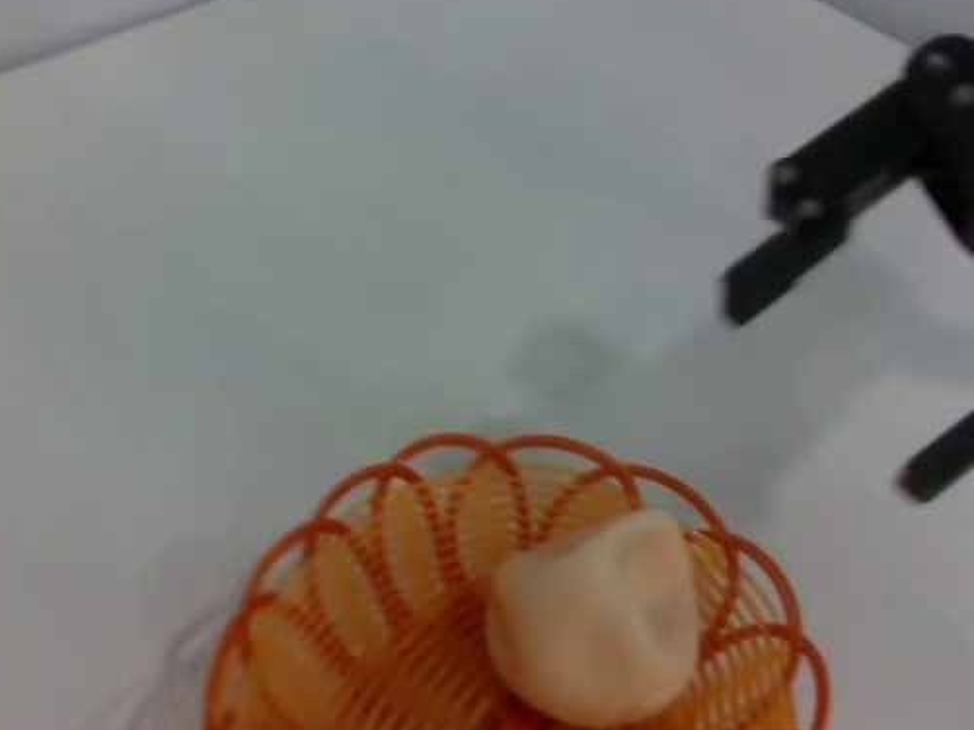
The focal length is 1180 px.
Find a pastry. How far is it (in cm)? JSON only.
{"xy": [593, 614], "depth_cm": 28.8}
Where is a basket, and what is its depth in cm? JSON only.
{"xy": [371, 725], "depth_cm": 29.2}
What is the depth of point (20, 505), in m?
0.33
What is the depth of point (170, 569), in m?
0.33
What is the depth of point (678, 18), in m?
0.72
